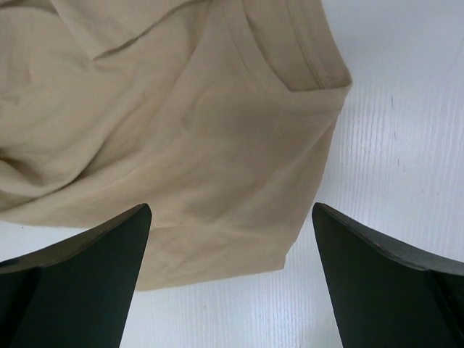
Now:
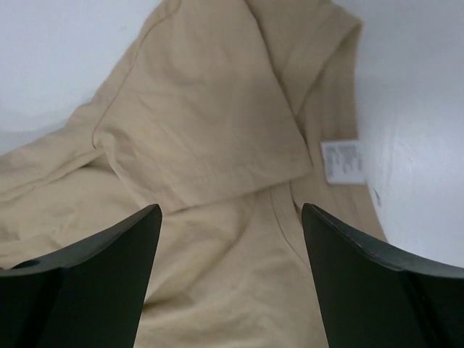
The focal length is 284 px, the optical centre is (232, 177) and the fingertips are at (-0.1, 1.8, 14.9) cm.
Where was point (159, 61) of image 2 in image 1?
out of view
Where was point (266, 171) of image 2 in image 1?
out of view
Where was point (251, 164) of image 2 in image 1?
out of view
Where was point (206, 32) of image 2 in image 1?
out of view
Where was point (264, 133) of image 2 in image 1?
out of view
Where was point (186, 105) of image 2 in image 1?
out of view
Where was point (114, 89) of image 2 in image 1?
out of view
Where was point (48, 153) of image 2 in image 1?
out of view
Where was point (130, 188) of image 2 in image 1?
[68, 20]
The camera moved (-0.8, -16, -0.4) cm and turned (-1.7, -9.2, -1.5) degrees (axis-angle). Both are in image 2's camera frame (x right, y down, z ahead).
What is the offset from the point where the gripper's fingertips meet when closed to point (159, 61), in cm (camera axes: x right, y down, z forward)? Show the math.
Match in image 1: out of view, so can't triangulate
Estimated depth: about 23.4 cm
Right of the camera = (x - centre x) * depth / focal length = (159 - 232) * 23.4 / 284 = -6.0 cm
Down from the camera = (y - centre y) * depth / focal length = (61 - 177) * 23.4 / 284 = -9.6 cm
Offset = (right, down, depth) - fingertips = (-6.0, -9.6, 23.4) - (-0.1, 1.8, 14.9) = (-5.9, -11.4, 8.5) cm
Between the fingers? no
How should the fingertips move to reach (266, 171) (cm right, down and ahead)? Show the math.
Match in image 1: out of view, so can't triangulate
Estimated depth: about 23.0 cm
Right of the camera = (x - centre x) * depth / focal length = (266 - 232) * 23.0 / 284 = 2.8 cm
Down from the camera = (y - centre y) * depth / focal length = (171 - 177) * 23.0 / 284 = -0.5 cm
Offset = (right, down, depth) - fingertips = (2.8, -0.5, 23.0) - (-0.1, 1.8, 14.9) = (2.9, -2.3, 8.1) cm
Between the fingers? no
